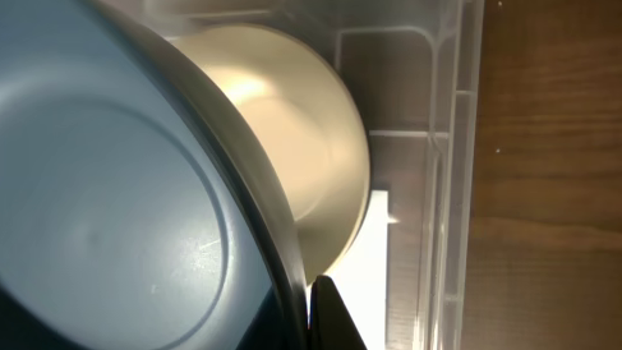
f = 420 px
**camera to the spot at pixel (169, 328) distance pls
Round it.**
0.13 meters

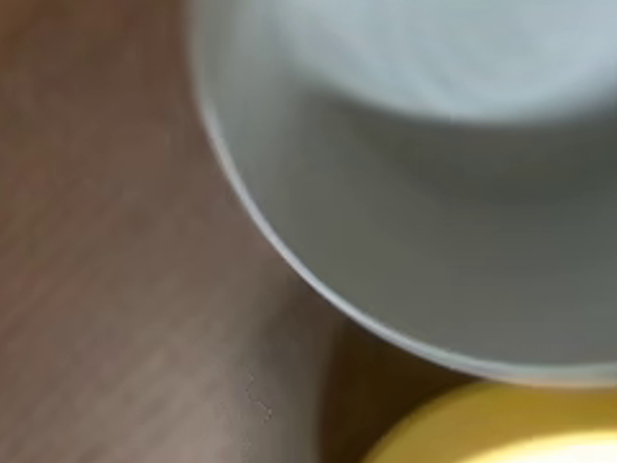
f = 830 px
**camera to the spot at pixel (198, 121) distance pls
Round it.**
0.17 meters

